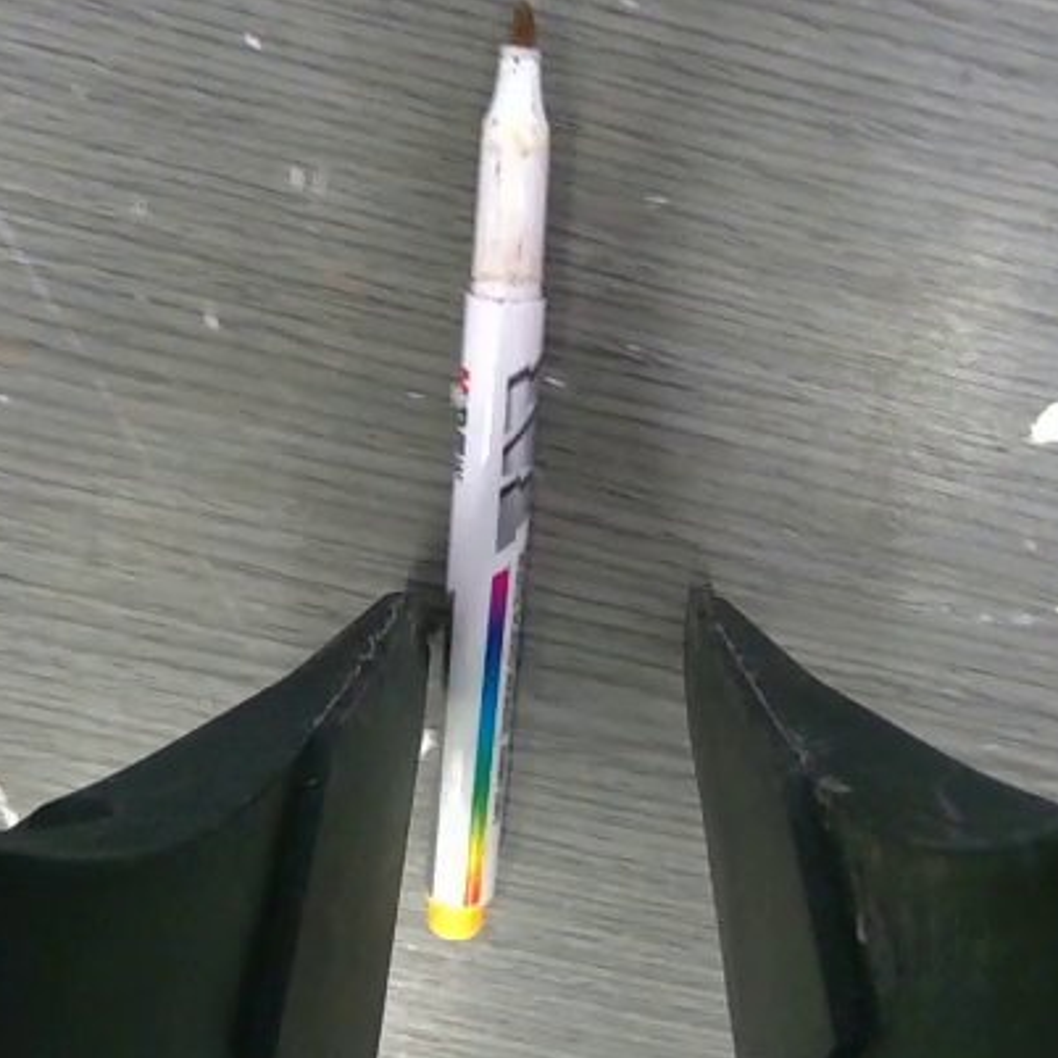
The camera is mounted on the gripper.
Query: Planning a pinch grasp on the short white pen near (498, 385): how wide is it?
Result: About 1.1 centimetres.
Query: Longest visible extent of the short white pen near (498, 385)?
Result: About 13.5 centimetres.
Query: Find which of the short white pen near (498, 385) and the yellow cap near (451, 922) lies farther from the camera.
Result: The yellow cap.
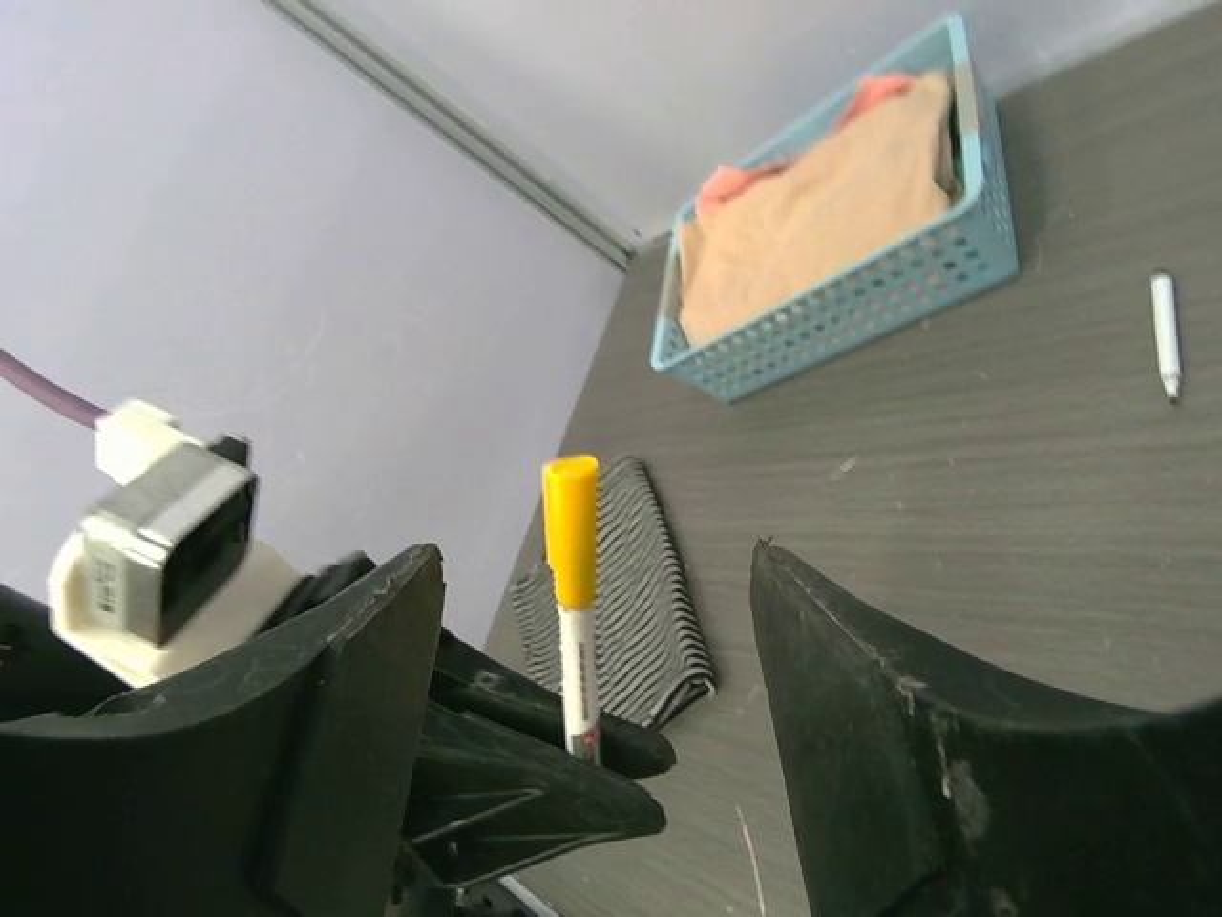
Query: Planning a pinch grasp on the yellow cap near (569, 478): how wide is it?
Result: About 1.2 centimetres.
Query: Find which of the white pen near (1159, 285) and the yellow cap near (569, 478) lies farther from the camera.
Result: The white pen.
